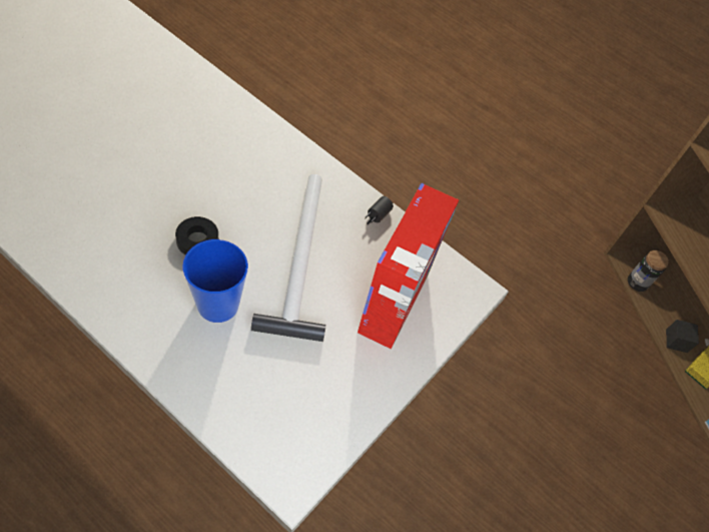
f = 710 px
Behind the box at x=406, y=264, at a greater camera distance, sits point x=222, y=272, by 14.5 cm.
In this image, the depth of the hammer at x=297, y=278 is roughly 110.9 cm.
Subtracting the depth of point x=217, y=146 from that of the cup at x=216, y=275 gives -18.1 cm.
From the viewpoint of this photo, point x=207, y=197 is 120.0 cm away.
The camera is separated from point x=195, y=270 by 104.4 cm.
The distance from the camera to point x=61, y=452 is 161.8 cm.
